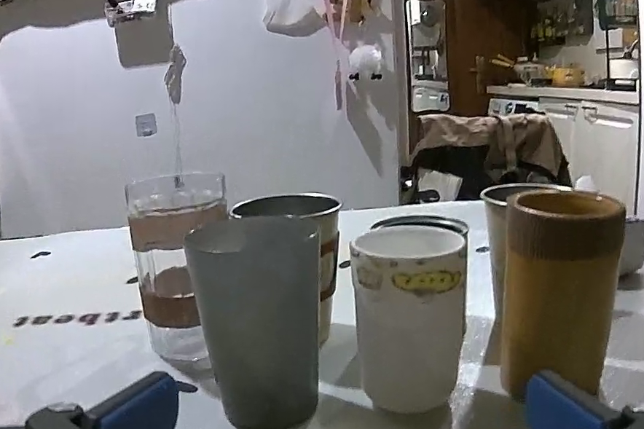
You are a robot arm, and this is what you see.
Tap the white paper cup at (x=408, y=318) on its left side, camera view. Does the white paper cup at (x=408, y=318) end up farther or closer, relative to the grey tumbler at (x=261, y=323)?
a) closer
b) farther
b) farther
To put the bamboo cup at (x=560, y=295) at the image centre by sliding the object itself, should it move left or right?
a) right
b) left
b) left
So that the arms' paths don't cross, which object should the right-hand arm in the image handle, the grey tumbler at (x=261, y=323) or the white paper cup at (x=408, y=318)?
a) the grey tumbler
b) the white paper cup
b) the white paper cup
